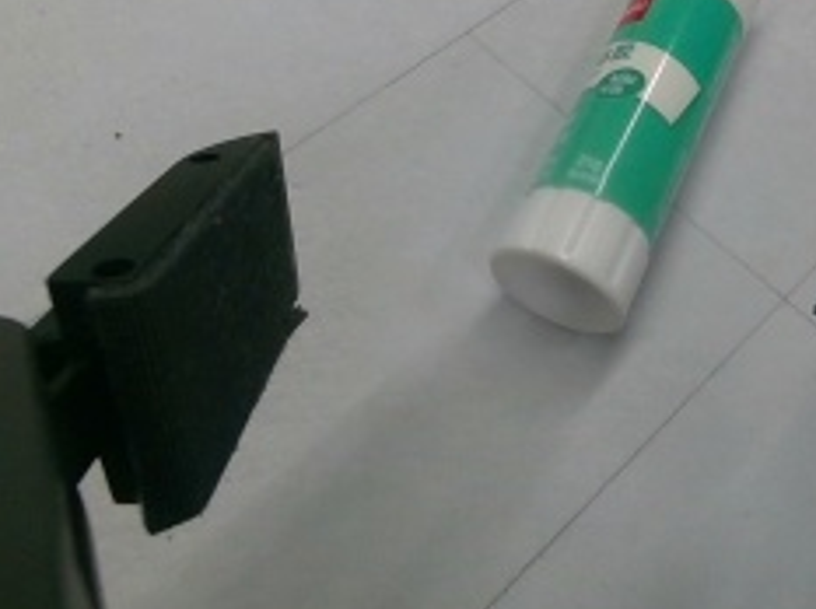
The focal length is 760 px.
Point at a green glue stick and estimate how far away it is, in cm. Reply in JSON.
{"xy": [569, 260], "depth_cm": 12.3}
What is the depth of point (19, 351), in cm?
7.0
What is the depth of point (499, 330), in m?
0.141
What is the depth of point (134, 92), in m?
0.164
